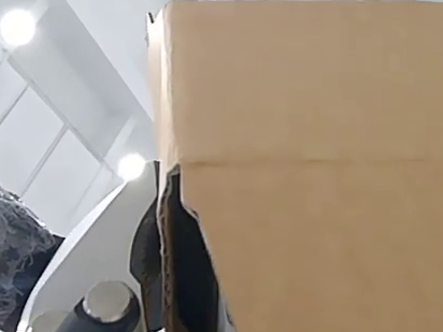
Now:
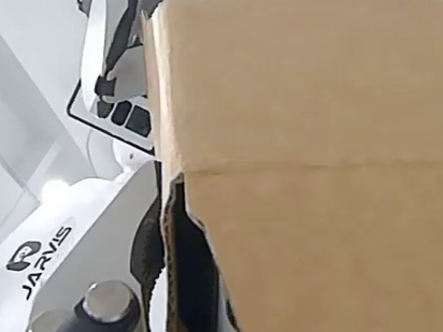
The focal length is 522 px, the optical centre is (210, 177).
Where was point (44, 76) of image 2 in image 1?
[118, 53]
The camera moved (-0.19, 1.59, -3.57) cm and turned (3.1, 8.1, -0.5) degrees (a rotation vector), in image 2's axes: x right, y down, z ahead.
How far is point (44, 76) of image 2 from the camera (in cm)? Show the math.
Match in image 1: (118, 53)
Lens distortion: small
Without the rotation = (118, 53) rotated by (-3.1, -8.1, 0.5) degrees = (42, 78)
Shift in x = 42 − 44 = -2 px, too small to triangulate
Depth ≈ 444.8 cm
